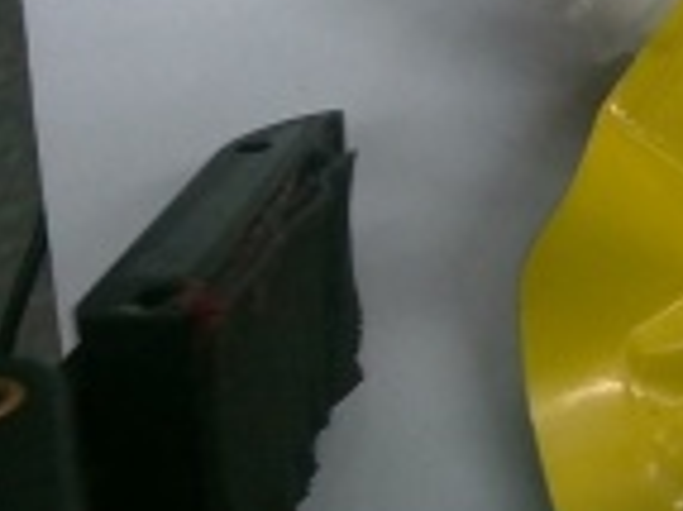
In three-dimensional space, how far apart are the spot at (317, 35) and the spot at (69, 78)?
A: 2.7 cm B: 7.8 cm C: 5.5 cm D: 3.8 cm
A
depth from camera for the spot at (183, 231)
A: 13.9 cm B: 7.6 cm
B
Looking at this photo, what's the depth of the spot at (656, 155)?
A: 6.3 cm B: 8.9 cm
B
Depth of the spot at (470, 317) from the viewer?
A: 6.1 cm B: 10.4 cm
B
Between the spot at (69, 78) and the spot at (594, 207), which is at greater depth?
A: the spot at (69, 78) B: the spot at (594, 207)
A
